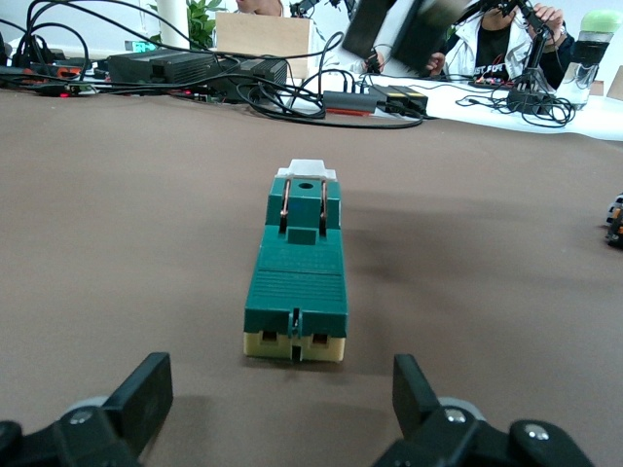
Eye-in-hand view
* **the switch width, estimated:** 4.2 centimetres
